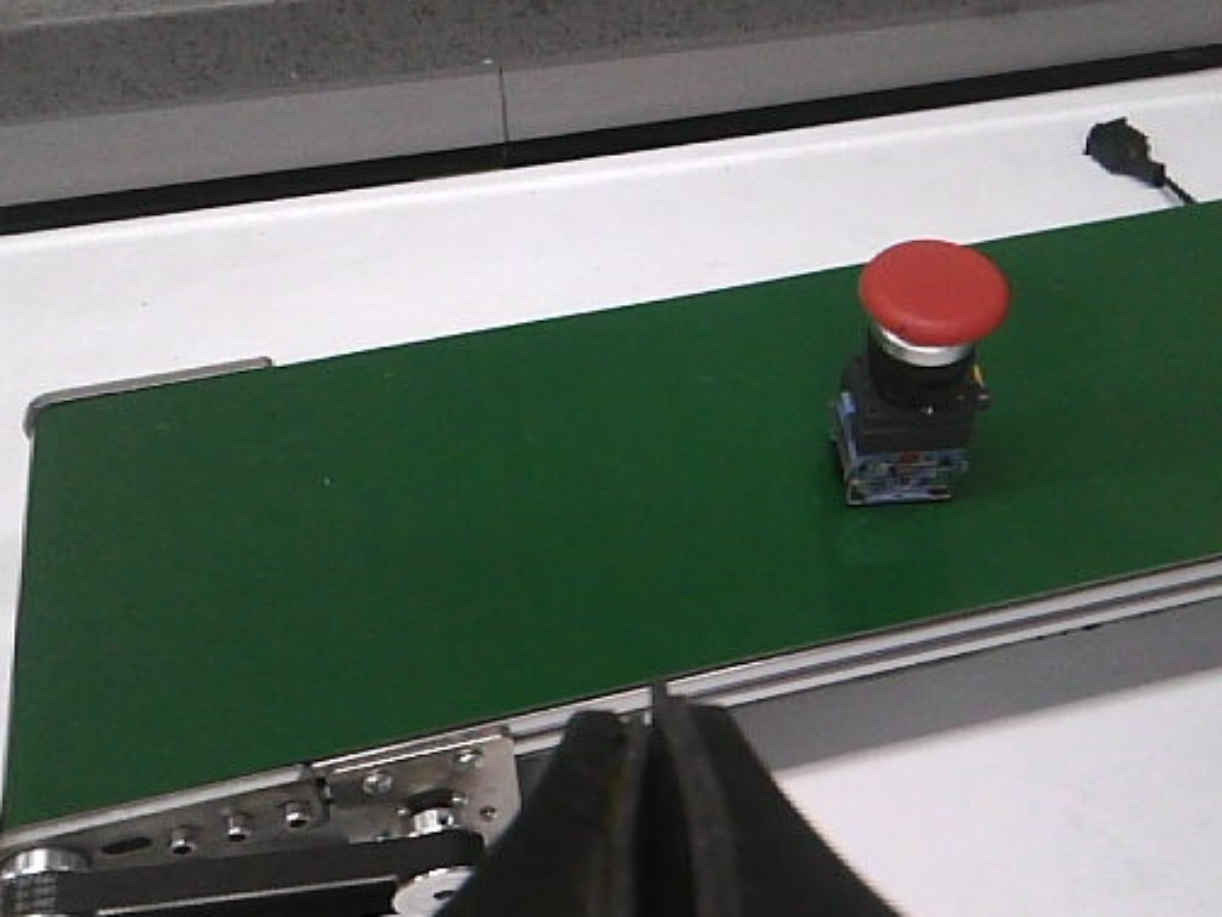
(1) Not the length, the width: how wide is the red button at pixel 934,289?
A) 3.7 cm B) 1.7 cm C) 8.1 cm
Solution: A
